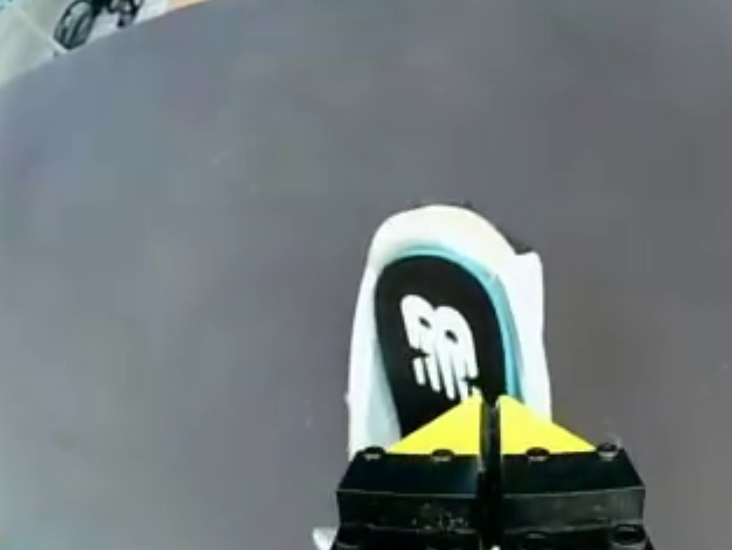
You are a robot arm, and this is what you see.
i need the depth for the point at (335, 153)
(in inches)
13.9
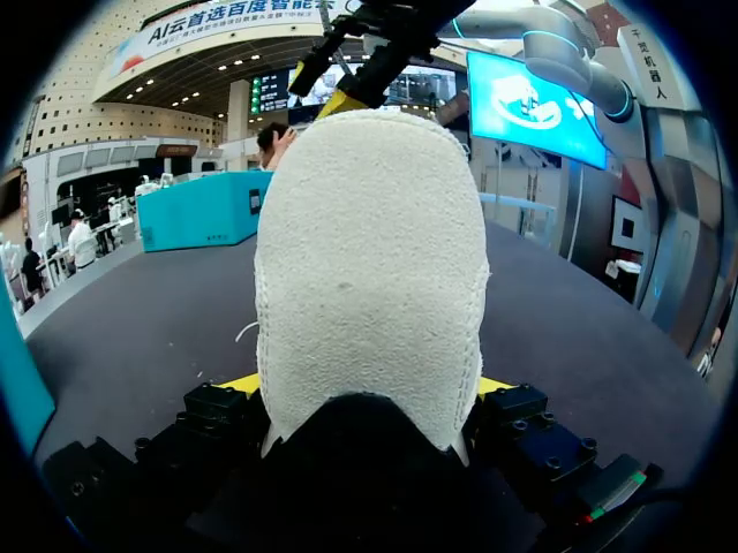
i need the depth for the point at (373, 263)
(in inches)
2.2
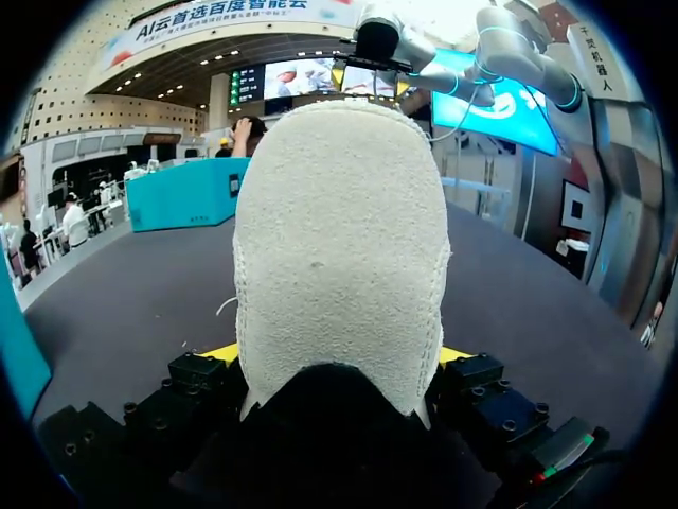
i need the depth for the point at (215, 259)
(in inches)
10.4
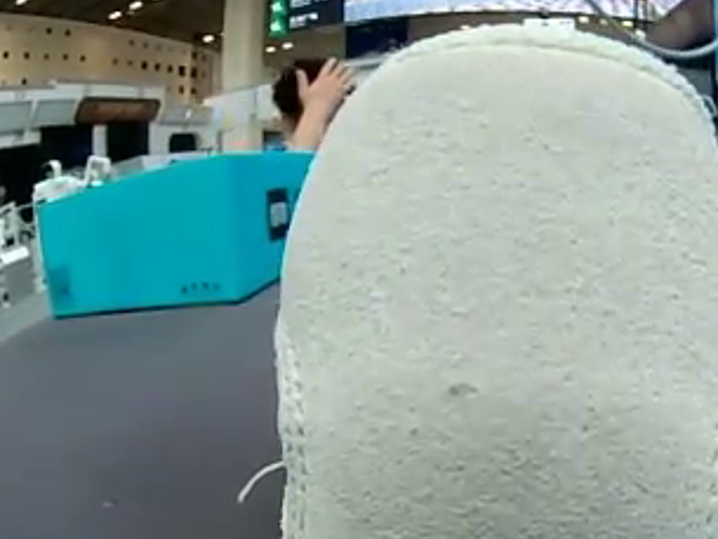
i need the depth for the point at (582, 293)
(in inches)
1.9
